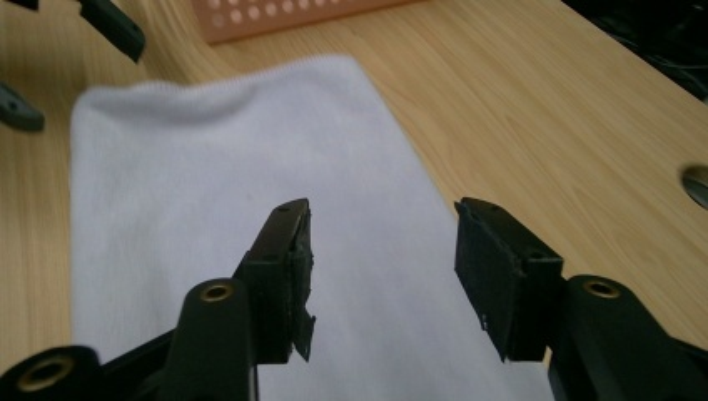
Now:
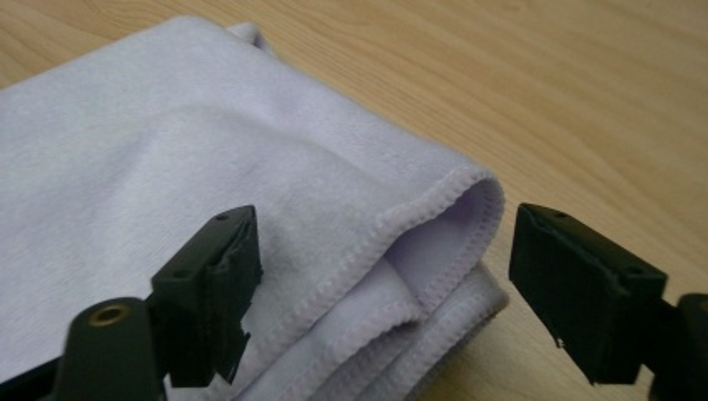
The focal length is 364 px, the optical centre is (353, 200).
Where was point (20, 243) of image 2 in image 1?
hidden
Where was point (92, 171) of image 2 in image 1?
hidden
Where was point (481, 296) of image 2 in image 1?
out of view
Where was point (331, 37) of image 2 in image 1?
hidden
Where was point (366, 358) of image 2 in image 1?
out of view
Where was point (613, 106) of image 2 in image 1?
out of view
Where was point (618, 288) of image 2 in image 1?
on the gripper
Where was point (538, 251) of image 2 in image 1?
on the gripper
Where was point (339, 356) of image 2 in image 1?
out of view
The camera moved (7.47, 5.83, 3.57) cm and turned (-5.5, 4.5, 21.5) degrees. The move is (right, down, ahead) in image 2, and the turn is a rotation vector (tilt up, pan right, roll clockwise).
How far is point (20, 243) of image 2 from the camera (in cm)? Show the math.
Match in image 1: hidden, so can't triangulate
Depth by eye: about 12.0 cm
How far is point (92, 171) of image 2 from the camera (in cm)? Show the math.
Match in image 1: hidden, so can't triangulate
Depth by eye: about 12.8 cm
